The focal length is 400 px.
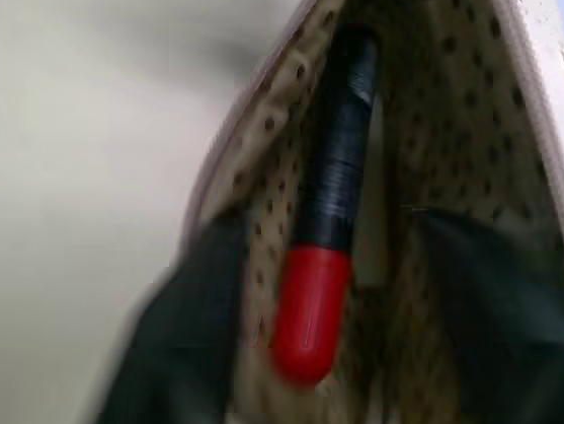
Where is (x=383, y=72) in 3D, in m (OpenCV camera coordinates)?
(0.039, -0.053, 0.149)

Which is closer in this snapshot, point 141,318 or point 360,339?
point 141,318

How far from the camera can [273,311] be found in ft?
0.415

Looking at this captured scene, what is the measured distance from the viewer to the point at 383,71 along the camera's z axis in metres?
0.149

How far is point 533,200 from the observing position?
0.079 m

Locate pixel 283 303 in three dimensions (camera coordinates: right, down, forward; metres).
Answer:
(0.000, 0.029, 0.128)

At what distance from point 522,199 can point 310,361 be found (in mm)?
76

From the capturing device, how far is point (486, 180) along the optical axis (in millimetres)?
97

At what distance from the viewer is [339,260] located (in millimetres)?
141

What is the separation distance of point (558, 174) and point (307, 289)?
79 millimetres

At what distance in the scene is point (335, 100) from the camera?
15.5 centimetres

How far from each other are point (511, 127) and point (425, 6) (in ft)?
0.151

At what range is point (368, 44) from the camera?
145 mm

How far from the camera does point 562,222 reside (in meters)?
0.076

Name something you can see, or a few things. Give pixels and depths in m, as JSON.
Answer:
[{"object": "marker", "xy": [327, 232], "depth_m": 0.143}]

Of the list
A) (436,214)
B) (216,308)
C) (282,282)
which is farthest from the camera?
(282,282)

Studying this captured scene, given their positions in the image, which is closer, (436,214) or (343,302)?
(436,214)
